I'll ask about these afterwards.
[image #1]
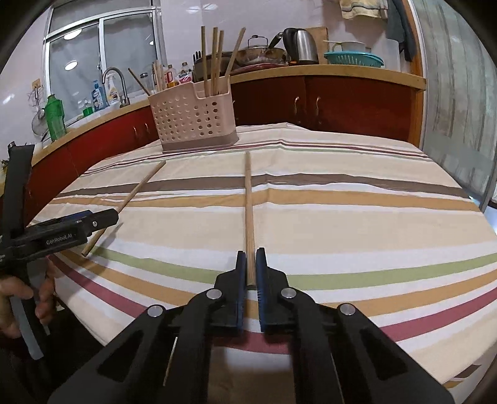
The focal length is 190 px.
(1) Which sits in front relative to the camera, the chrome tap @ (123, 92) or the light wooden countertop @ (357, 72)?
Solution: light wooden countertop
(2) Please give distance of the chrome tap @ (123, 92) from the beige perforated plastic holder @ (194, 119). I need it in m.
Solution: 1.188
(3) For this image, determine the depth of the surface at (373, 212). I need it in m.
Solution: 0.151
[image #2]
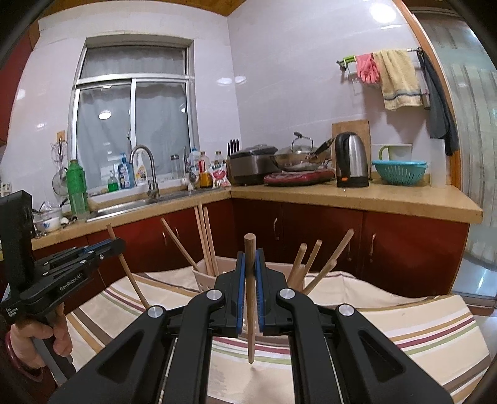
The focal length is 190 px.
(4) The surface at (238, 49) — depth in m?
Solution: 1.442
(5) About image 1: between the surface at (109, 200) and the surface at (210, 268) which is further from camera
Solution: surface at (109, 200)
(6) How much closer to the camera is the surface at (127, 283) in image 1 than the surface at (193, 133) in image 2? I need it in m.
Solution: 1.405
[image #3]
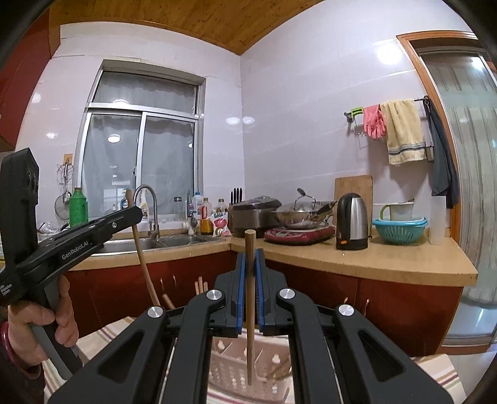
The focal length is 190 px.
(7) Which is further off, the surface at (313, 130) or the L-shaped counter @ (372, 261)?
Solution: surface at (313, 130)
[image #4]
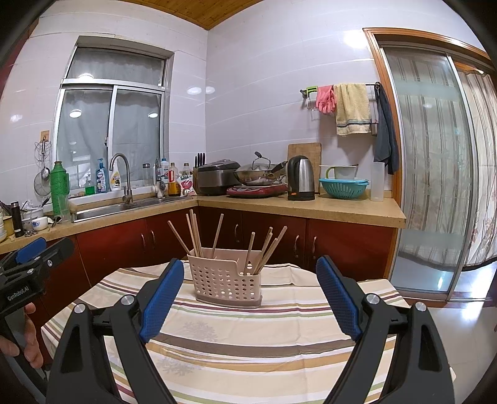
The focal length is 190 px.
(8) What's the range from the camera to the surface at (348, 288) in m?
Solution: 0.084
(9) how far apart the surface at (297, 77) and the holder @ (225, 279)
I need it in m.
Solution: 1.452
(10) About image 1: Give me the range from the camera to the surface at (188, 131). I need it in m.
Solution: 0.353
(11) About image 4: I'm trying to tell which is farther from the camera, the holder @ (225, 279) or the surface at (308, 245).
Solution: surface at (308, 245)
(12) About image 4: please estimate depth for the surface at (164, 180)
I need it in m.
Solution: 1.413
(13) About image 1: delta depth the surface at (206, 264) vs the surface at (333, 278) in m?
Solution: 0.024
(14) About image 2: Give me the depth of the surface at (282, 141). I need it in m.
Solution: 1.393
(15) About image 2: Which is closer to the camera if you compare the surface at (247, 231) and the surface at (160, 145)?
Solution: surface at (247, 231)
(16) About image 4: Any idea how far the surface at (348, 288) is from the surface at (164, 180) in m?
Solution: 1.547
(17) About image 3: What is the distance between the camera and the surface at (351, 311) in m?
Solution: 0.061
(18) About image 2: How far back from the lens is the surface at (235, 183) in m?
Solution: 1.267
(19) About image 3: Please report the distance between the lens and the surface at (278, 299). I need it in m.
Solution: 0.075
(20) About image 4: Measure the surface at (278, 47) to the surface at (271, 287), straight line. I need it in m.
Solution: 1.759
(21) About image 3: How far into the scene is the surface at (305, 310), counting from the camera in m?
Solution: 0.065
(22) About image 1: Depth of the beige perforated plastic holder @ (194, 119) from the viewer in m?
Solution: 0.333
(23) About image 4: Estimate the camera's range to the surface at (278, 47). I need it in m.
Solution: 1.179
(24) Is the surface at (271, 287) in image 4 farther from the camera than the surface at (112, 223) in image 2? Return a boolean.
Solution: False
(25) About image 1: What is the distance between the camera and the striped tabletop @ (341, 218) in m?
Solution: 0.153
